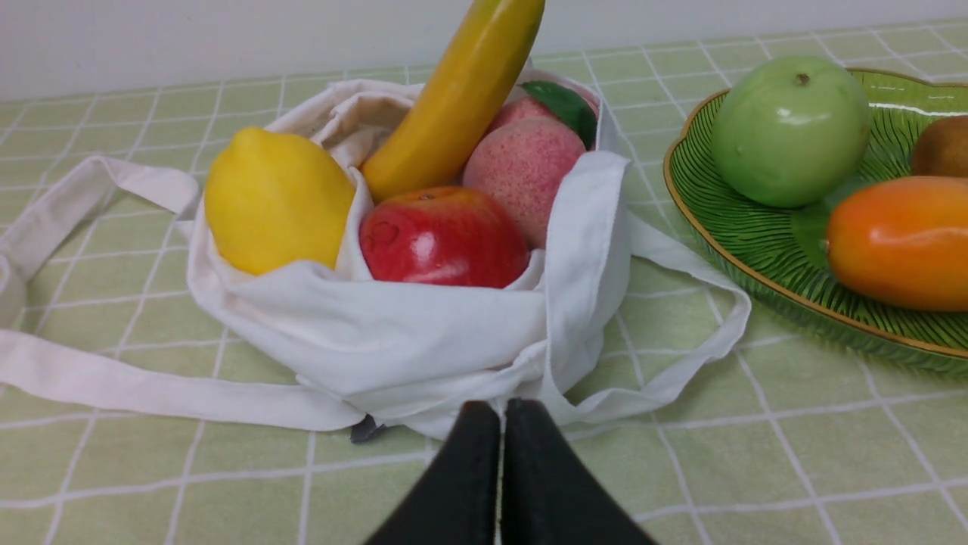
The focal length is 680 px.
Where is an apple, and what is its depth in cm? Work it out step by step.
Pixel: (442, 237)
Opposite edges: (360, 230), (524, 239)
Apparent size = sqrt((524 - 360)**2 + (239 - 230)**2) = 164 px
Real size ~ 6.7 cm
Depth = focal length * real size / apparent size = 680 * 6.7 / 164 = 27.8 cm
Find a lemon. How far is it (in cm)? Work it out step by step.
Pixel: (280, 190)
Opposite edges: (206, 186), (345, 223)
Apparent size = sqrt((345 - 206)**2 + (223 - 186)**2) = 144 px
Real size ~ 6.1 cm
Depth = focal length * real size / apparent size = 680 * 6.1 / 144 = 28.8 cm
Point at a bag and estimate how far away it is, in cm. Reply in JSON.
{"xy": [395, 349], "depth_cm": 23.6}
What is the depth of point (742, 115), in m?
0.35
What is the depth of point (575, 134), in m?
0.30
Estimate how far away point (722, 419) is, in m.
0.28
